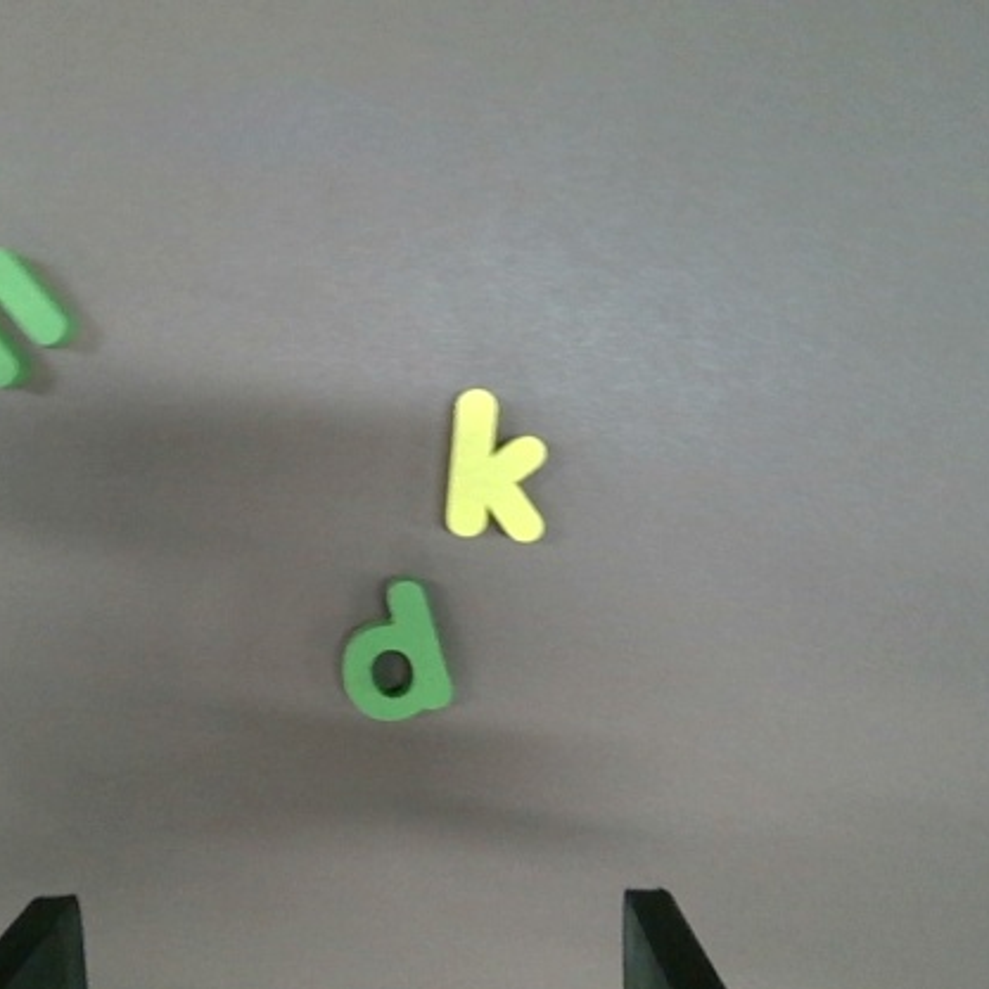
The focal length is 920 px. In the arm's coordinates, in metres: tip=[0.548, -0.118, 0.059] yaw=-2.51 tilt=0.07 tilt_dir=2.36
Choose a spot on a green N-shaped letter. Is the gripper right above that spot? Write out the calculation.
Green N-shaped letter: pixel (1, 278)
Where the gripper would land: (365, 764)
Gap right in the image ~ -0.076 m
Gap up in the image ~ 0.116 m
Image right, in the arm's axes = (cos(yaw), sin(yaw)) = (cos(-2.51), sin(-2.51)) = (-0.807, -0.590)
Image up, in the arm's axes = (-sin(yaw), cos(yaw)) = (0.590, -0.807)
Move = gap right * image right + gap up * image up = -0.076 * (-0.807, -0.590) + 0.116 * (0.590, -0.807) = (0.130, -0.049) m
Goal = tip + move = (0.548, -0.118) + (0.130, -0.049) = (0.678, -0.167) m
Distance to move = sqrt(0.130**2 + (-0.049)**2) = 0.139 m
Lined up (within 0.02 m)? 0.139 >= 0.02, so no
